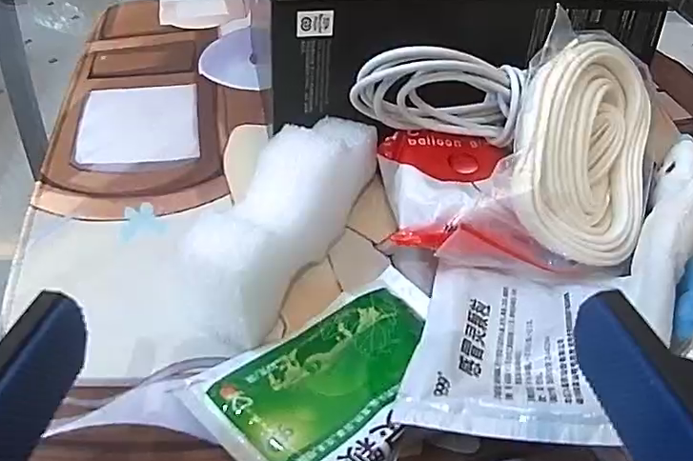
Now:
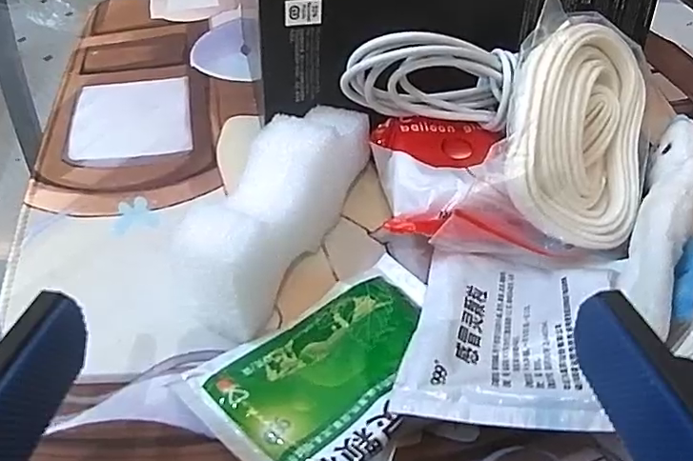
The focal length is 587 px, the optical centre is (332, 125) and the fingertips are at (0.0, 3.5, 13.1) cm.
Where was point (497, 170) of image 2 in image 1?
[503, 185]
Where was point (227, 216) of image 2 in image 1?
[234, 225]
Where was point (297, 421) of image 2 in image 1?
[300, 429]
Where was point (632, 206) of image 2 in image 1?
[635, 224]
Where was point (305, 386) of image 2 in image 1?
[308, 395]
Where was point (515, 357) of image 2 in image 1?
[517, 371]
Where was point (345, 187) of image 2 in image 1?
[351, 198]
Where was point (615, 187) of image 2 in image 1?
[619, 205]
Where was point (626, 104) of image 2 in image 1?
[632, 123]
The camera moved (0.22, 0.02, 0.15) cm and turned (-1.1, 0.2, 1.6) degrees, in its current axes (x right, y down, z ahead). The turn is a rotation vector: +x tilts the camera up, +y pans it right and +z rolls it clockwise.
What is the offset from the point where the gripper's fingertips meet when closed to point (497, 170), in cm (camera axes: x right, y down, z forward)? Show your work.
Match in image 1: (503, 185)
Lens distortion: small
Corrected for the turn = (503, 185) rotated by (1.1, -0.2, -1.6) degrees = (502, 169)
Shift in x = 502 - 497 = 5 px, too small to triangulate
Depth ~ 17.8 cm
Right of the camera ~ 5.2 cm
Down from the camera ~ 1.4 cm
From the fingertips = (right, down, depth) - fingertips = (5.2, 1.4, 17.8) - (0.0, 3.5, 13.1) = (5.2, -2.1, 4.7) cm
Between the fingers? no
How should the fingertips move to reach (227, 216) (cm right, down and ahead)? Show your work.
Match in image 1: (234, 225)
Lens distortion: small
Corrected for the turn = (234, 225) rotated by (1.1, -0.2, -1.6) degrees = (235, 216)
Shift in x = 235 - 227 = 8 px, too small to triangulate
Depth ~ 15.9 cm
Right of the camera = (x - centre x) * depth / focal length = (227 - 332) * 15.9 / 587 = -2.8 cm
Down from the camera = (y - centre y) * depth / focal length = (216 - 125) * 15.9 / 587 = 2.5 cm
From the fingertips = (right, down, depth) - fingertips = (-2.8, 2.5, 15.9) - (0.0, 3.5, 13.1) = (-2.8, -1.0, 2.8) cm
Between the fingers? no
